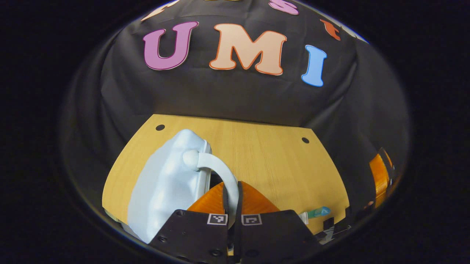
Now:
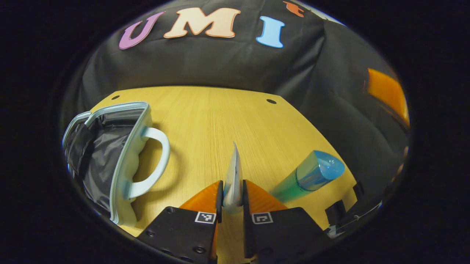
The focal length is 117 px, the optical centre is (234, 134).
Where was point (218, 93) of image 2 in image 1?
[264, 132]
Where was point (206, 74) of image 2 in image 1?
[252, 111]
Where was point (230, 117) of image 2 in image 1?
[279, 163]
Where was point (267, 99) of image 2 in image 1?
[302, 138]
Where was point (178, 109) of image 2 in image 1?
[240, 156]
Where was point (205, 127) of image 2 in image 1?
[265, 175]
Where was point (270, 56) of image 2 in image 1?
[310, 95]
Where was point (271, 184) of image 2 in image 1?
[299, 209]
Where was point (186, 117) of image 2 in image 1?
[249, 165]
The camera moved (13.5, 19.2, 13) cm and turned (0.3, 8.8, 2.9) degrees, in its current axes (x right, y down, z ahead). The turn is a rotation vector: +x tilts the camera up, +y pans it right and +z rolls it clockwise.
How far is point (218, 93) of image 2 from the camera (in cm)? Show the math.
In image 1: (264, 132)
Lens distortion: too large to triangulate
Depth: about 49.3 cm
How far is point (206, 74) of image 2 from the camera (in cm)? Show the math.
In image 1: (252, 111)
Lens distortion: too large to triangulate
Depth: about 49.4 cm
